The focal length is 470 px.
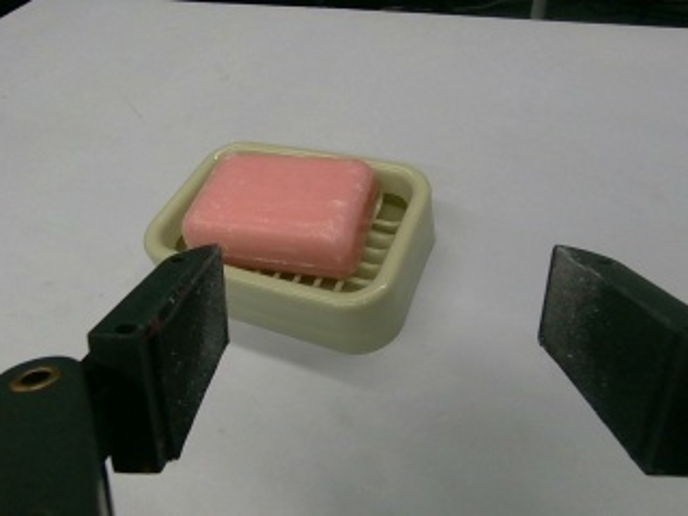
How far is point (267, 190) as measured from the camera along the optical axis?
20.1cm

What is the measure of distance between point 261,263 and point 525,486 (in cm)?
12.9

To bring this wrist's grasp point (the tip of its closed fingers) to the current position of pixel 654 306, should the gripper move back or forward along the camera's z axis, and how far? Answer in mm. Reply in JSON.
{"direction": "back", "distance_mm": 39}

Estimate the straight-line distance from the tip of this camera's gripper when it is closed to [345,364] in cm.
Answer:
9.1

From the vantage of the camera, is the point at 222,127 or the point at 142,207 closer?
the point at 142,207

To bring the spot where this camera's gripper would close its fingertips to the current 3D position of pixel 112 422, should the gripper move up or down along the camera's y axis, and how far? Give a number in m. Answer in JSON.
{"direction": "down", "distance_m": 0.018}

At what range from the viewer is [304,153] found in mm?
236

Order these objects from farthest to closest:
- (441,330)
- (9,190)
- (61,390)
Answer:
(9,190)
(441,330)
(61,390)

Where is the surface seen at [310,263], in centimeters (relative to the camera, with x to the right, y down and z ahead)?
(-1.3, 0.2, 19.0)

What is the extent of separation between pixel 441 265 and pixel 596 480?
103 millimetres

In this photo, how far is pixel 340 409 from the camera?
183 millimetres

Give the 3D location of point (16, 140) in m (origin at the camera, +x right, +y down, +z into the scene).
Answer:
(-0.251, -0.090, 0.355)

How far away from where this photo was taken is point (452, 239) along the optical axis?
227mm

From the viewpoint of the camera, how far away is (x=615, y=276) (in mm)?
83

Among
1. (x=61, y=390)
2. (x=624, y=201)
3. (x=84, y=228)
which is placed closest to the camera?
(x=61, y=390)

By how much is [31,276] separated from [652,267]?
1.026ft

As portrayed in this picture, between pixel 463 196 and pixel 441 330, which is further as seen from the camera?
pixel 463 196

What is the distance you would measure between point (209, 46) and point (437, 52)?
198mm

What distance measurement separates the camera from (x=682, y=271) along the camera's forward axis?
0.20m

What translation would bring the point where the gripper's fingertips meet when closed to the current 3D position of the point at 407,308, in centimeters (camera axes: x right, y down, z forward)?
(1.8, 1.5, 8.9)

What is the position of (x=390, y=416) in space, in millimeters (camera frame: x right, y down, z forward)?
(18, 60, 178)

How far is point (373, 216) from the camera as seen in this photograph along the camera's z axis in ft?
0.69

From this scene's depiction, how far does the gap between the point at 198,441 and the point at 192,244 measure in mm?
81

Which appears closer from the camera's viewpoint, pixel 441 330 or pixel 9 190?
pixel 441 330

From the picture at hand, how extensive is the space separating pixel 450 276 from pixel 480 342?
1.41 inches

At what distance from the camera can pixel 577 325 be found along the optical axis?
90 mm

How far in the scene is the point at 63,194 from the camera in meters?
0.30
